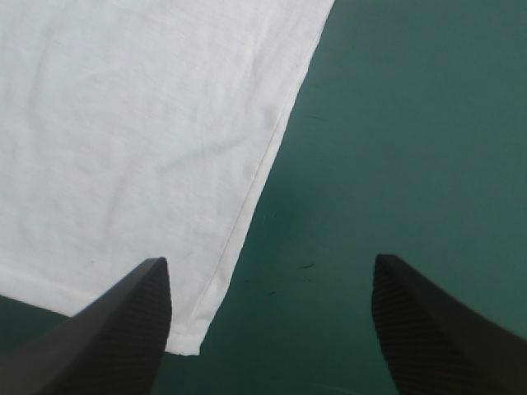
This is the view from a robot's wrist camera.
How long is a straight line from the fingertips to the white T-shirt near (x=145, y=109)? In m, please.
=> The white T-shirt near (x=145, y=109) is located 0.192 meters from the end effector's fingertips.
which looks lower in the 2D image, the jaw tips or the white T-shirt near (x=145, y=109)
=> In the 2D image, the jaw tips appear lower than the white T-shirt near (x=145, y=109).
